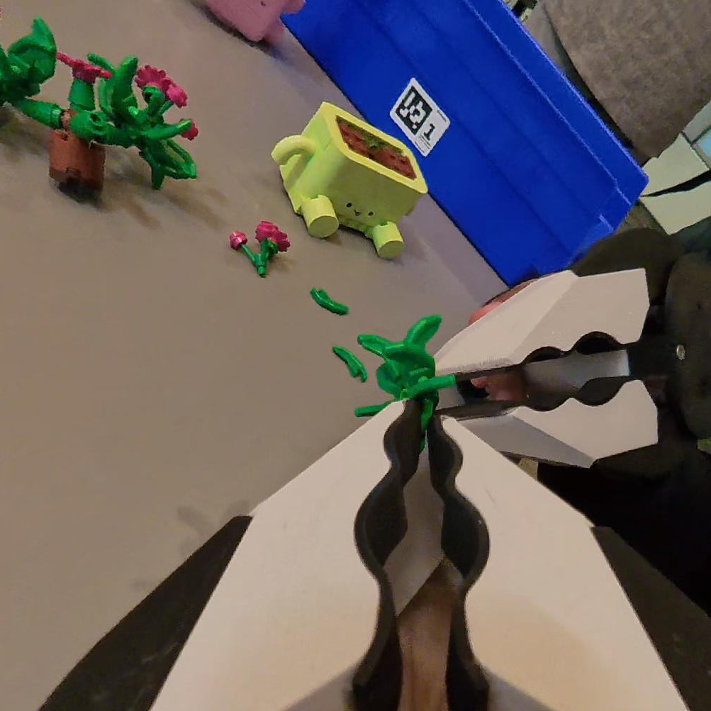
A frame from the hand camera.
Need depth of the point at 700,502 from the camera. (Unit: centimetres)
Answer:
Depth: 27.0 centimetres.
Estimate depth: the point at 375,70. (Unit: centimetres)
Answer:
Its depth is about 45.7 centimetres.
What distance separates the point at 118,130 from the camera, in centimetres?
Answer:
Maybe 23.6 centimetres.
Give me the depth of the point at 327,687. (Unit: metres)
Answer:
The camera is 0.063 metres from the point at 327,687.
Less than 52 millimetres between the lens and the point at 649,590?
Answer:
No.
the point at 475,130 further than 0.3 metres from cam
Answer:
Yes.
